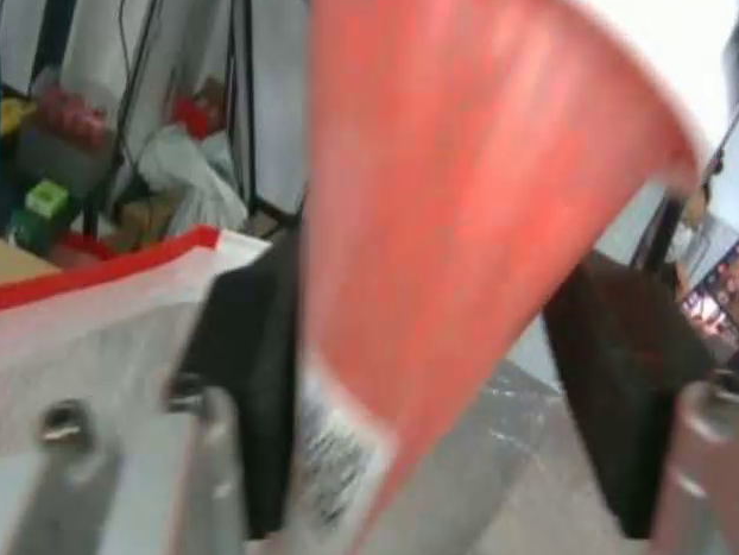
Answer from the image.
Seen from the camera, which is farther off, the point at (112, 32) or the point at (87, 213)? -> The point at (112, 32)
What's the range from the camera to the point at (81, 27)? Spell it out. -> One hundred forty-five centimetres
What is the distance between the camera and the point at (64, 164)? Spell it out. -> One hundred seven centimetres
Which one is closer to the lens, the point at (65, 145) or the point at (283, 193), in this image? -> The point at (65, 145)
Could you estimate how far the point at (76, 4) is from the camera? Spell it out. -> One hundred nineteen centimetres
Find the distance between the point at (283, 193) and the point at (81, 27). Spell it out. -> One hundred fifty-nine centimetres
